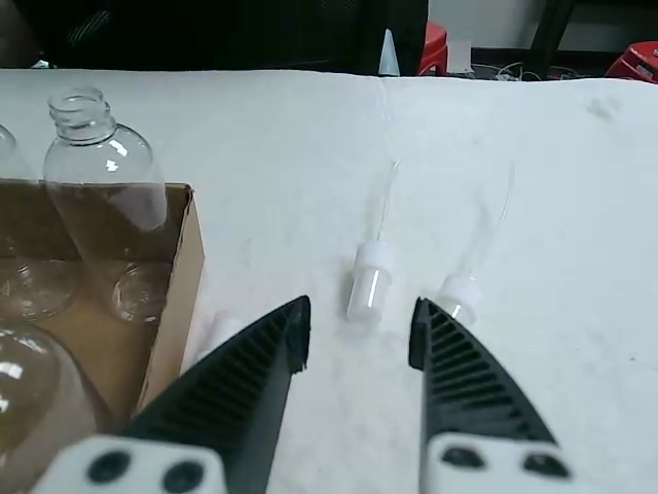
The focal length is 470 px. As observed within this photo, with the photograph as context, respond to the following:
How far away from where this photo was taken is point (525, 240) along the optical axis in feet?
0.964

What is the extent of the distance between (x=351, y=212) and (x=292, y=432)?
5.84 inches

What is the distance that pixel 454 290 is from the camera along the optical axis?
0.846 ft

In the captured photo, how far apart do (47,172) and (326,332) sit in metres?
0.144

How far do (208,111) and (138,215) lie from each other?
225 mm

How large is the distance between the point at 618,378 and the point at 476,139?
0.210 m

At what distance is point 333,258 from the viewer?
0.278 metres

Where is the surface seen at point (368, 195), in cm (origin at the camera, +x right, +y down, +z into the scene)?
(3.1, -3.1, 32.2)

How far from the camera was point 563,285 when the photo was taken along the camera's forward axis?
267 mm

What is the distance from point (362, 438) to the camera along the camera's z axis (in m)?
0.204

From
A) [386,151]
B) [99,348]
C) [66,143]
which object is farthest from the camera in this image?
[386,151]

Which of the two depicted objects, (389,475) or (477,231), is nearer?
(389,475)

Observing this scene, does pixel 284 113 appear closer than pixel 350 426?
No

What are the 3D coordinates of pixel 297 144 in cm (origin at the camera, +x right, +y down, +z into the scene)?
(-2.0, -7.4, 36.5)

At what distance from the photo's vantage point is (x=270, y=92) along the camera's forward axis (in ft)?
1.385

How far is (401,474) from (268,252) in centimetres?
14.1

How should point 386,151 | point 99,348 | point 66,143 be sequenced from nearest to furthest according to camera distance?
point 66,143
point 99,348
point 386,151

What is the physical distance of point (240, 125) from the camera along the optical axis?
383 millimetres

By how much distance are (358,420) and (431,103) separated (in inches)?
11.71

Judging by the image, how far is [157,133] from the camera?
374mm

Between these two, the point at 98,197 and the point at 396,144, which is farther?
the point at 396,144

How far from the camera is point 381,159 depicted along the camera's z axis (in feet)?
1.158

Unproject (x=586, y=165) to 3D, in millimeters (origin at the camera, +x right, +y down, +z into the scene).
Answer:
(202, -57, 361)
